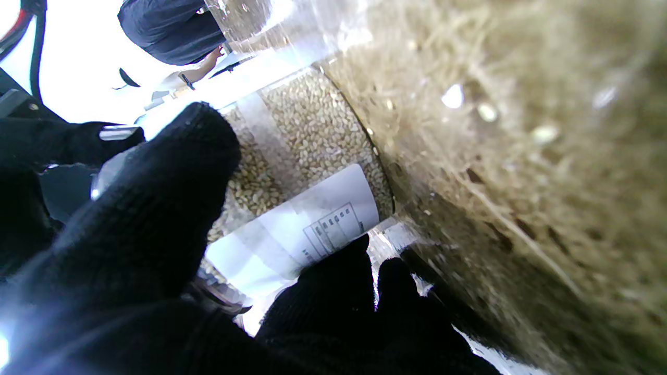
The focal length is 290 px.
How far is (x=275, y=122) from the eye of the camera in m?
0.104

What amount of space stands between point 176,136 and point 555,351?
0.350 ft

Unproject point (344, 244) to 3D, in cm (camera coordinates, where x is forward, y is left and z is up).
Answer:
(11.7, -0.3, -2.1)

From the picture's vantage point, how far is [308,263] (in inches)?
4.41

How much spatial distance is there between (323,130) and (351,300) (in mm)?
63

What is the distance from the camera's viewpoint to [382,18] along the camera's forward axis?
6.1cm

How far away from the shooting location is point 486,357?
11.7cm

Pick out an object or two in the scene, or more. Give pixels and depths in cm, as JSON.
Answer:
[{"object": "paper label", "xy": [307, 224], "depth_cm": 10.5}]

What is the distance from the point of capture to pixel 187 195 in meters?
0.069

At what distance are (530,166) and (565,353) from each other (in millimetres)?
47

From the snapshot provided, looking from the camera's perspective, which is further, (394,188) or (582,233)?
(394,188)

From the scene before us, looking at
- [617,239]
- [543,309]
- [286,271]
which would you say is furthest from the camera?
[286,271]

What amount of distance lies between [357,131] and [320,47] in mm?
35

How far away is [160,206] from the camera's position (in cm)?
6.4

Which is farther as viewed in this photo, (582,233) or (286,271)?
(286,271)

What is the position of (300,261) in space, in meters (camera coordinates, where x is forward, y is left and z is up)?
(0.110, 0.014, -0.027)

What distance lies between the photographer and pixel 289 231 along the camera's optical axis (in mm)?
104

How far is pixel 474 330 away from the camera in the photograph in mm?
111
